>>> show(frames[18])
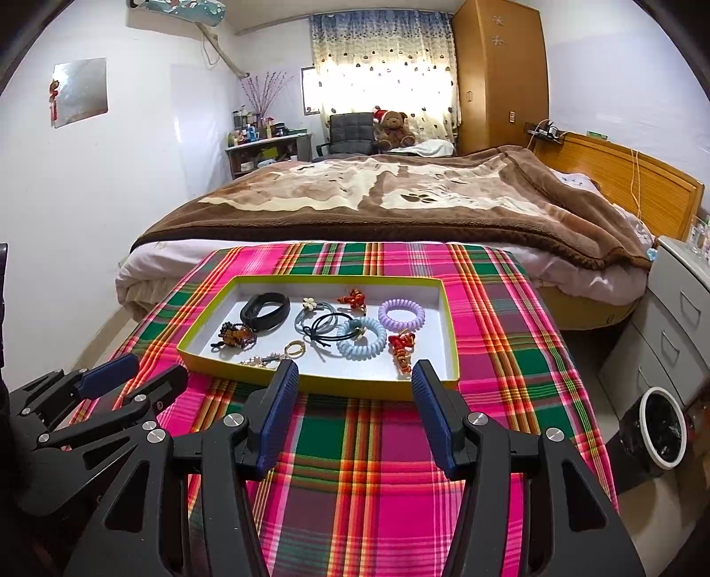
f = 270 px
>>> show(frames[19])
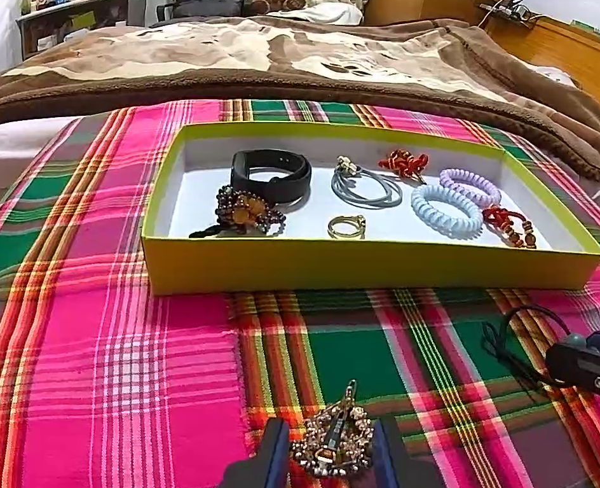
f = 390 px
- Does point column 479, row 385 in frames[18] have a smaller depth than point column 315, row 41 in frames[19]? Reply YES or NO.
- YES.
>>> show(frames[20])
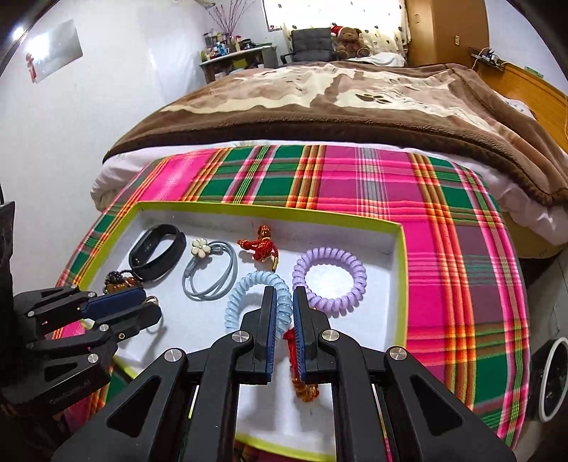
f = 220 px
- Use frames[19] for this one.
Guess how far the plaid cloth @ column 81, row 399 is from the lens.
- Around 13.3 centimetres.
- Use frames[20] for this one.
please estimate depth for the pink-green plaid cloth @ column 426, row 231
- Around 16.5 centimetres.
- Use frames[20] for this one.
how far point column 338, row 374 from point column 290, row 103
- Around 68.6 centimetres.
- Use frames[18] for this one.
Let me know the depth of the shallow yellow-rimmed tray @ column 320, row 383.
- Around 22.0 centimetres.
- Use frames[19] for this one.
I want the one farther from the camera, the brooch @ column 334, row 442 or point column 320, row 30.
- Point column 320, row 30.
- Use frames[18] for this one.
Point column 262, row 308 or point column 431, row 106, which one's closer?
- Point column 262, row 308.
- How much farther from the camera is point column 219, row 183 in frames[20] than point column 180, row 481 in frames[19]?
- 14.8 centimetres.
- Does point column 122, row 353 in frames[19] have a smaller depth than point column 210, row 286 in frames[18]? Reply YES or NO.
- YES.
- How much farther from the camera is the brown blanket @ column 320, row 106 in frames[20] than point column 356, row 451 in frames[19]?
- 39.4 centimetres.
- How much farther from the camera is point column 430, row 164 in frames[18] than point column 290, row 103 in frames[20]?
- 93.9 centimetres.
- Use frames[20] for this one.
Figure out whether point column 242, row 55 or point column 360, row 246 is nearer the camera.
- Point column 360, row 246.
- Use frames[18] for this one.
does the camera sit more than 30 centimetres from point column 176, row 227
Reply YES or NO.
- YES.
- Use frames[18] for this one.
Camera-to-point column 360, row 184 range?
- Around 108.5 centimetres.
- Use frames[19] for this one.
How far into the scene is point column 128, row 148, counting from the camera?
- Around 31.7 centimetres.
